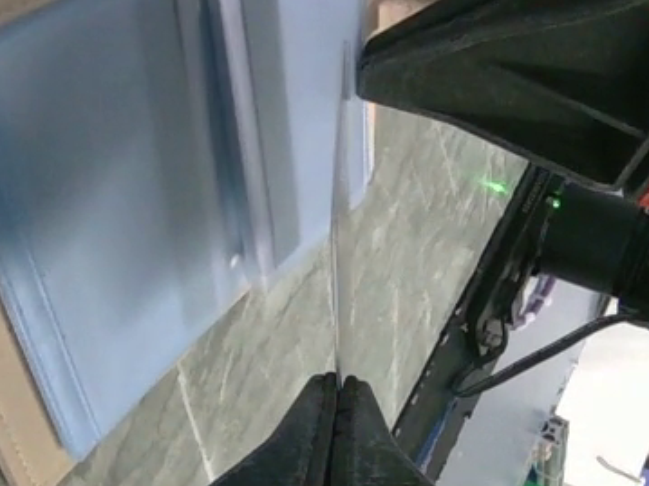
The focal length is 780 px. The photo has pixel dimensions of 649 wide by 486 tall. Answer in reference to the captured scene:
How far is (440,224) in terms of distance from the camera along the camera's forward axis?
1.203ft

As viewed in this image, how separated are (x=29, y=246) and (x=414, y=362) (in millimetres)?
275

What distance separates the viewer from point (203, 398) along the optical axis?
0.235m

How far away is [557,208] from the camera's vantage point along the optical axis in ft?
1.556

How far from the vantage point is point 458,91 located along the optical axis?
223mm

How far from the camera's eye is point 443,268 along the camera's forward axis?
394 mm

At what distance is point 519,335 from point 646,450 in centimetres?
199.4

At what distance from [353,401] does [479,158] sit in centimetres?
28.3

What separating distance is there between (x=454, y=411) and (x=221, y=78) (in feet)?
1.135

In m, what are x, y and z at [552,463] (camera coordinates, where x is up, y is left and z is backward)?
(-0.273, -0.283, -0.935)

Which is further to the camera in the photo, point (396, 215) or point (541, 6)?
point (396, 215)

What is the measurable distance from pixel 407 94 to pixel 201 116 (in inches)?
2.79

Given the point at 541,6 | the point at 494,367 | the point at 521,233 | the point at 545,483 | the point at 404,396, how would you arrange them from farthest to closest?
the point at 545,483
the point at 494,367
the point at 521,233
the point at 404,396
the point at 541,6

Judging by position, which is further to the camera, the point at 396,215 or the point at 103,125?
the point at 396,215

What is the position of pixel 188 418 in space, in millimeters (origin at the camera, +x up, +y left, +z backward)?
(-52, 40, -232)

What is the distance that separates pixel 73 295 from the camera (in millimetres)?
163

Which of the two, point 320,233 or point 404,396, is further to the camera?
point 404,396

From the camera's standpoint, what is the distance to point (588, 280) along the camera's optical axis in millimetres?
471

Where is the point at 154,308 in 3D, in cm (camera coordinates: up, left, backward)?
(-1.6, 4.0, -18.8)

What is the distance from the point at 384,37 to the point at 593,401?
2.222 meters

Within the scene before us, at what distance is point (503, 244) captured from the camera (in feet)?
1.511

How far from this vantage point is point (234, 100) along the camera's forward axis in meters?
0.186

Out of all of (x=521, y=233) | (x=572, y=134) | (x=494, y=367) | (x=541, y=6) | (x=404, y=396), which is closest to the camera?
(x=541, y=6)
